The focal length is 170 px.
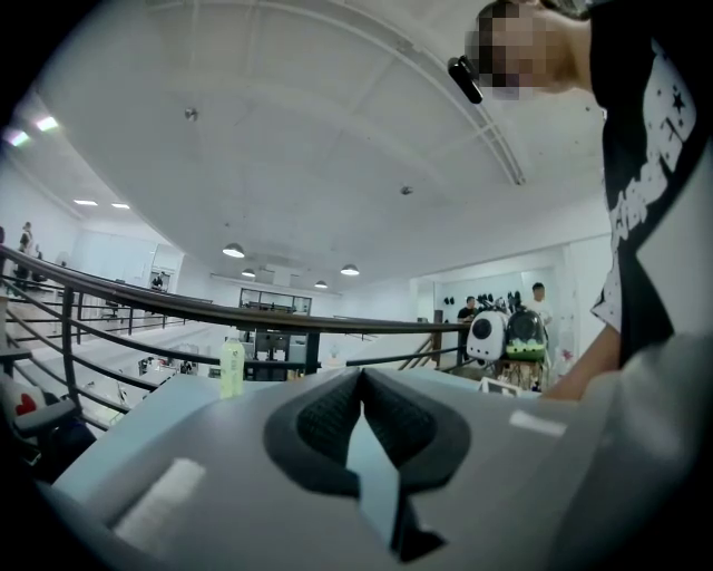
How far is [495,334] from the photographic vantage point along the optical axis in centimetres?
112.8

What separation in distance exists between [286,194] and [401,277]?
11.797 feet

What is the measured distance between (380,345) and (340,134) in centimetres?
350.5

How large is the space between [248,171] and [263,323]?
3.624 metres

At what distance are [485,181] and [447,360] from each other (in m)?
4.145

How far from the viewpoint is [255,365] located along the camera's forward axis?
609 millimetres

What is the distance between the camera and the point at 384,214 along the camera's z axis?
4.107m

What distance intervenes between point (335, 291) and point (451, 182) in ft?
18.763

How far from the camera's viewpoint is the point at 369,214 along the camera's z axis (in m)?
4.140

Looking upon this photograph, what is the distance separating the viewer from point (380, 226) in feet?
15.236

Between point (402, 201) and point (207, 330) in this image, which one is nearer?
point (402, 201)

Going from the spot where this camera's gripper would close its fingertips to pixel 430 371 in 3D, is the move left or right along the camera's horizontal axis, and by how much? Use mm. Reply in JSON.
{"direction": "right", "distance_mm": 409}

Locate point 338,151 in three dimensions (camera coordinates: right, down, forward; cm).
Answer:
(-38.4, -225.8, 239.9)

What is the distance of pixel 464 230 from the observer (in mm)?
3219

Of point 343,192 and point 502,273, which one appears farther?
point 502,273

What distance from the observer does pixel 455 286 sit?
5.233m

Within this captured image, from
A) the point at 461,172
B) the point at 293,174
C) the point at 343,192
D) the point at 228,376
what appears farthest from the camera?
the point at 343,192

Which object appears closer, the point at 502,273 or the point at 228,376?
the point at 228,376

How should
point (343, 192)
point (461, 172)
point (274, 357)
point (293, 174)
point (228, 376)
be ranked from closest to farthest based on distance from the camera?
point (228, 376)
point (461, 172)
point (293, 174)
point (343, 192)
point (274, 357)

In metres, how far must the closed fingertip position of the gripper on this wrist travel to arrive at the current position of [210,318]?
0.744

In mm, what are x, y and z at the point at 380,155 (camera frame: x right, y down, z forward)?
(333, -2197, 2448)

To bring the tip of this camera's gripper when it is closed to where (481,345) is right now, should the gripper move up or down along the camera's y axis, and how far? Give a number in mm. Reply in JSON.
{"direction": "down", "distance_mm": 454}

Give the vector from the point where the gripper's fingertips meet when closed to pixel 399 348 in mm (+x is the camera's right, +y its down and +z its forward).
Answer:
(709, 1138, 2870)

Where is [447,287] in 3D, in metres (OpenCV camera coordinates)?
(3.000, 0.091, 5.477)

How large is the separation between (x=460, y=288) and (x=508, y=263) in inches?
68.25

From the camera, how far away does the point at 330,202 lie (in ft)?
12.326

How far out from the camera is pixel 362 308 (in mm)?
6323
